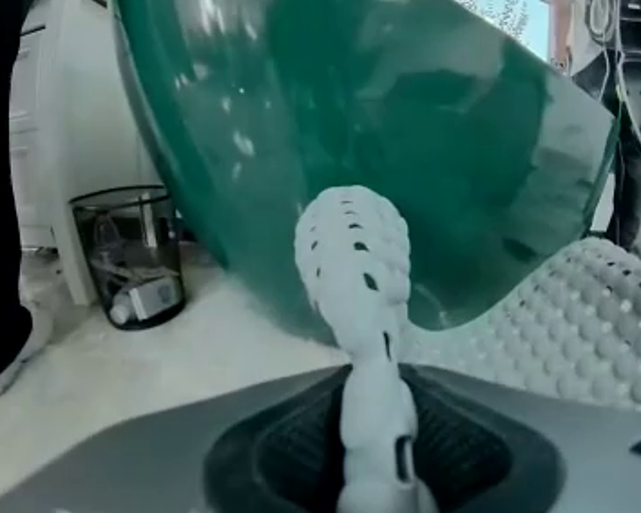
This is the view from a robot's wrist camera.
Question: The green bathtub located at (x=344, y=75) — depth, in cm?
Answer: 25.7

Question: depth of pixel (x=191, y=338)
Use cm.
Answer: 54.4

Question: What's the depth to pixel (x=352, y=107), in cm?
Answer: 27.6

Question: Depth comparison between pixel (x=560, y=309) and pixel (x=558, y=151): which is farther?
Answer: pixel (x=558, y=151)

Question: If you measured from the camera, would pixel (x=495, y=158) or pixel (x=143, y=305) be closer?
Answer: pixel (x=495, y=158)

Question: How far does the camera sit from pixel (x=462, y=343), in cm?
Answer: 28.8

